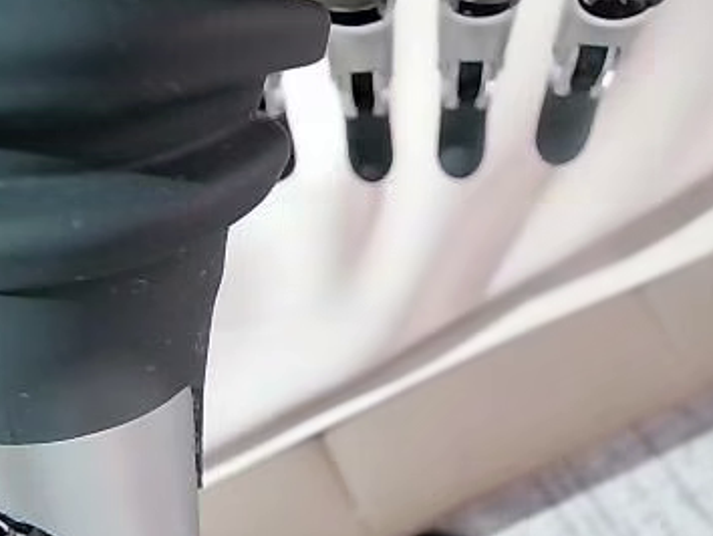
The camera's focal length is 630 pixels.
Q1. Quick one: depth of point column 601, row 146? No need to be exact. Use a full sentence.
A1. The distance between the lens and point column 601, row 146 is 0.28 meters.

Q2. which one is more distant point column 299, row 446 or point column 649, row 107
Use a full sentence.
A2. Between point column 299, row 446 and point column 649, row 107, the more distant from the lens is point column 299, row 446.

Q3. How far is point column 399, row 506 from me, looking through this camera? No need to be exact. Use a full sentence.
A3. Measured from the camera, point column 399, row 506 is 0.36 meters away.

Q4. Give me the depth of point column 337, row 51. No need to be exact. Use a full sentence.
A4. The range from the camera to point column 337, row 51 is 0.13 meters.

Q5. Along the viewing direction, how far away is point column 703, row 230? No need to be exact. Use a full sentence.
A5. The image puts point column 703, row 230 at a depth of 0.37 meters.

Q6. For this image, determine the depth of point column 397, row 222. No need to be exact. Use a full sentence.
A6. Point column 397, row 222 appears at a camera distance of 0.27 meters.

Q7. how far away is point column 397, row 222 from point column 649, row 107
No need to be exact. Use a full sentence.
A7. Point column 397, row 222 lies at a distance from point column 649, row 107 of about 0.12 meters.

